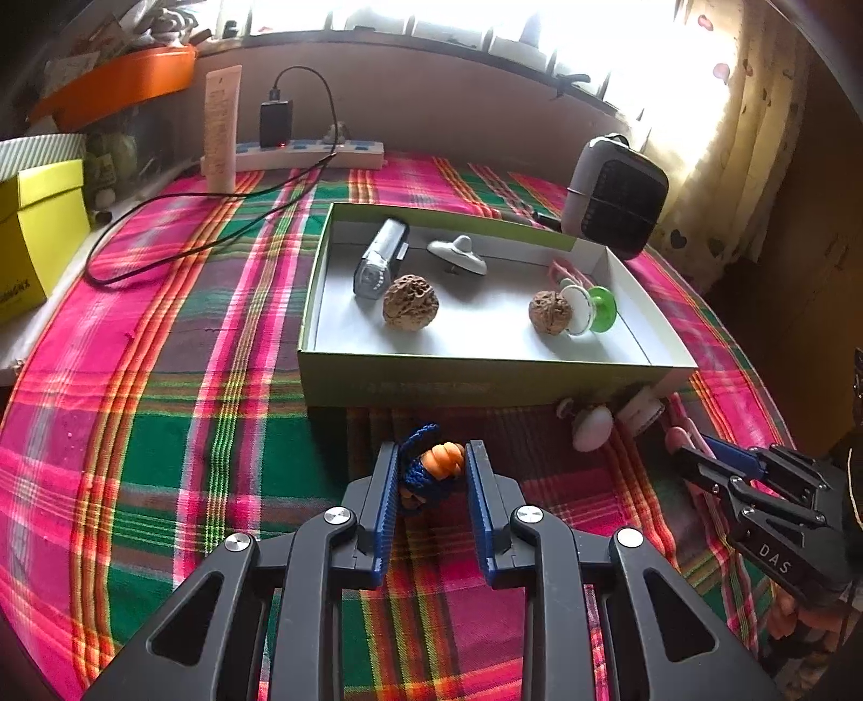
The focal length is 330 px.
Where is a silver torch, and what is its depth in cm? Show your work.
Pixel: (379, 260)
Opposite edges: (364, 252), (395, 266)
Span in the image = sqrt((395 - 364)^2 + (266 - 252)^2) = 34 px
Actual span ≈ 2.0 cm
Distance from the camera = focal length * actual span / span in the image = 330 * 2.0 / 34 = 19.4 cm
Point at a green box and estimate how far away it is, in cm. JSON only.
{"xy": [485, 378], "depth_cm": 14.1}
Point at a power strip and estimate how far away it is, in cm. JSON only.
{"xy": [301, 155], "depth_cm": 33.4}
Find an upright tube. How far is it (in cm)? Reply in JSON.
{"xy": [219, 129], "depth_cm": 21.5}
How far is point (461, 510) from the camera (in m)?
0.127
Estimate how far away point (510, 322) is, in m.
0.209
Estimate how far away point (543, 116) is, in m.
0.479
